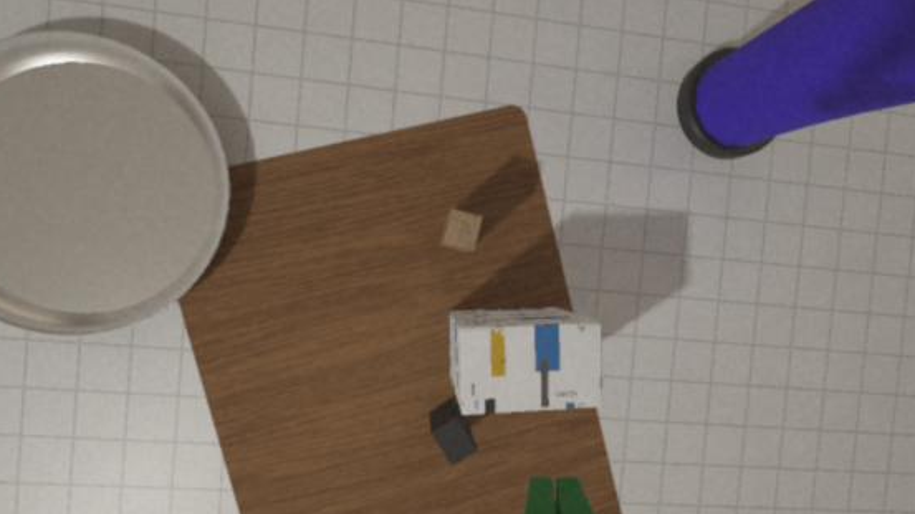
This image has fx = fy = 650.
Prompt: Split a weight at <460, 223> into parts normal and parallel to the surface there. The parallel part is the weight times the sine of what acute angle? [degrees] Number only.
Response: 0

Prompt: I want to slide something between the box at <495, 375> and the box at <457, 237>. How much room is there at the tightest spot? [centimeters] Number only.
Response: 4.8

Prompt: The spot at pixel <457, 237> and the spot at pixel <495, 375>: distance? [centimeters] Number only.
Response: 10.5

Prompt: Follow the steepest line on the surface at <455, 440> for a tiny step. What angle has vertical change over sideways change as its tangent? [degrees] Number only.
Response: 0

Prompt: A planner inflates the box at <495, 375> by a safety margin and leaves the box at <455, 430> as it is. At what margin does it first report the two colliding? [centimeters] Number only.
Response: 1.7

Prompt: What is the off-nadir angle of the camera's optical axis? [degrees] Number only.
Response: 4

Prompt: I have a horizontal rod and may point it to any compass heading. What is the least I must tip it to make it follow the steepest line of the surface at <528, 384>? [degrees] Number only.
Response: 0

